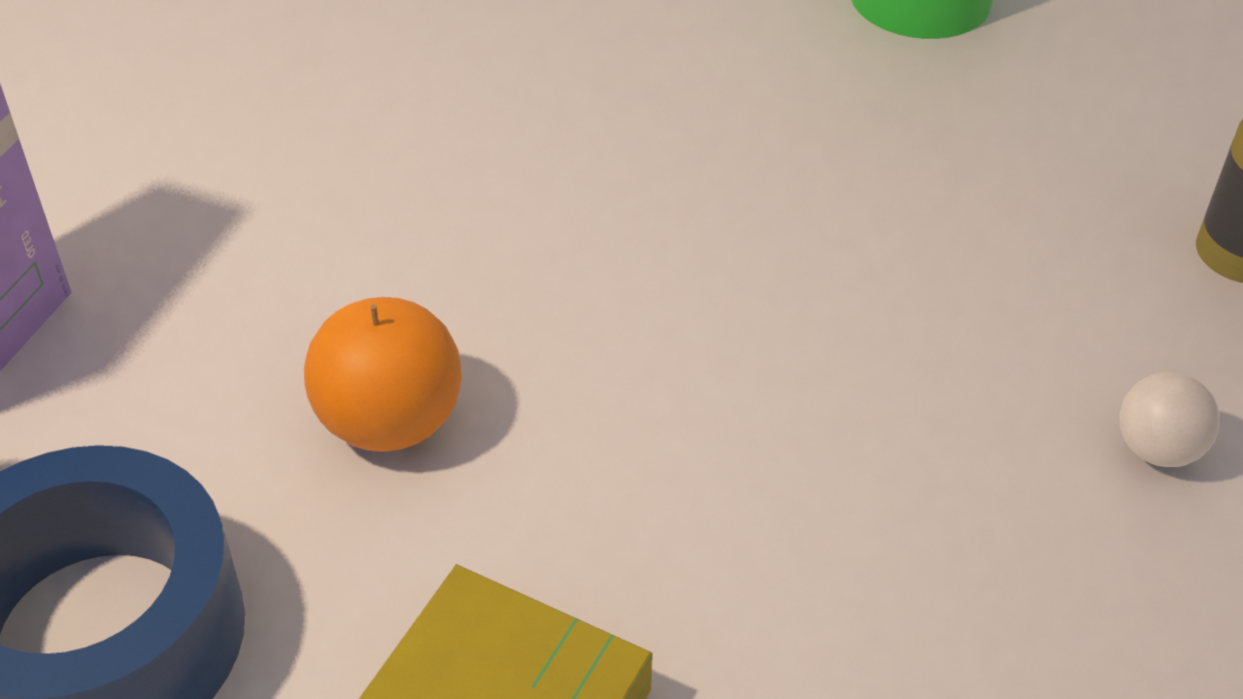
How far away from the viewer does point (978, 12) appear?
885mm

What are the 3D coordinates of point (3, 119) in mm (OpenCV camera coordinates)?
(-256, -95, 664)

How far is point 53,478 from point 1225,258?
528 mm

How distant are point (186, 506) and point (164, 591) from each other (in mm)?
38

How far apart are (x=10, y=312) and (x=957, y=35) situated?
1.688 feet

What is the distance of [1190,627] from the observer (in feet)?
2.06

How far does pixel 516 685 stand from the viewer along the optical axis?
57.5cm

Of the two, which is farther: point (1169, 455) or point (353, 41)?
point (353, 41)

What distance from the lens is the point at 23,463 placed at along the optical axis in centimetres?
61.5

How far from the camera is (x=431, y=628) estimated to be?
0.59 metres

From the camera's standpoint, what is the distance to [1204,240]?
763 millimetres

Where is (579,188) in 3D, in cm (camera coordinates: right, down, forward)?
(-2.1, -8.0, 79.9)

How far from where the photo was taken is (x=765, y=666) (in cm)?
61.3

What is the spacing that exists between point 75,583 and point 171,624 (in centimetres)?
9.0

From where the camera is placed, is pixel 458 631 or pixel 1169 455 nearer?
pixel 458 631

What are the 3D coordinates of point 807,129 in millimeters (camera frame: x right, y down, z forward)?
(96, -114, 832)

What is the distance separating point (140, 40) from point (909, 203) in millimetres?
425

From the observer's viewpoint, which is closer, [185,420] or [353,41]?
[185,420]

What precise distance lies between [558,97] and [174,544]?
0.34m

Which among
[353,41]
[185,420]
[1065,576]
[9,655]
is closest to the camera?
[9,655]

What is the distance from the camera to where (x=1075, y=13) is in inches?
35.59

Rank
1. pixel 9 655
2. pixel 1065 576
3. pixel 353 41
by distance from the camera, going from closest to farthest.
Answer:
pixel 9 655
pixel 1065 576
pixel 353 41

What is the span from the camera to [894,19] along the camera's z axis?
34.77 inches
